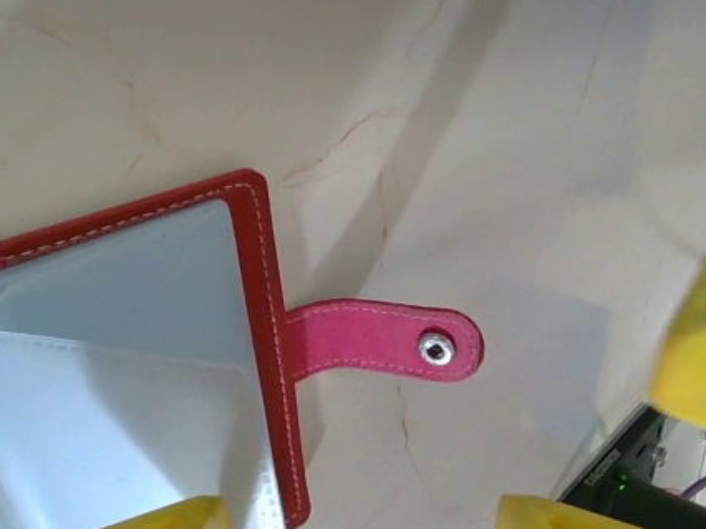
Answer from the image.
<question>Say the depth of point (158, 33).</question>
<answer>~12.6 cm.</answer>
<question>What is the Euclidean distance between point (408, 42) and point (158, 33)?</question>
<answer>~7.7 cm.</answer>
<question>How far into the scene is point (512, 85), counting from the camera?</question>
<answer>~22.4 cm.</answer>
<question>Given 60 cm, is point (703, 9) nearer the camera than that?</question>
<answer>Yes.</answer>
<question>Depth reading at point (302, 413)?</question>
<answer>~18.2 cm.</answer>
